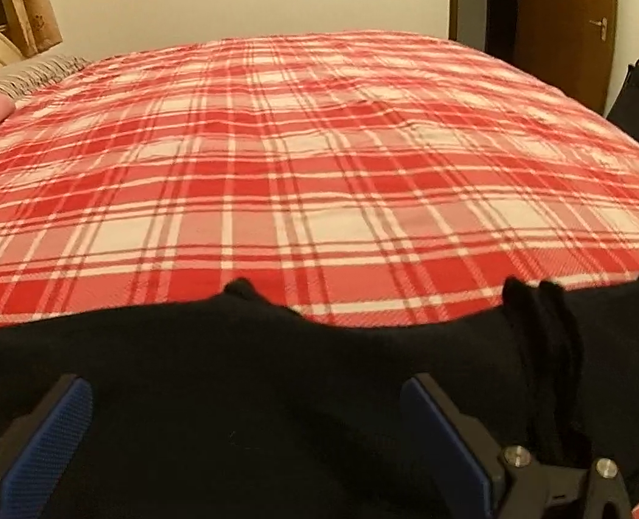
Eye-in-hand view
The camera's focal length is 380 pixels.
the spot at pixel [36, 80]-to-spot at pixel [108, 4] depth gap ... 52 cm
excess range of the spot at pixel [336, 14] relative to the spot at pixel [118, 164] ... 142 cm
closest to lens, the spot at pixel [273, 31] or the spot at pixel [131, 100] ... the spot at pixel [131, 100]
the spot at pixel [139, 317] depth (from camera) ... 16 cm
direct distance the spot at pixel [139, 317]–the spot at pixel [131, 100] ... 50 cm
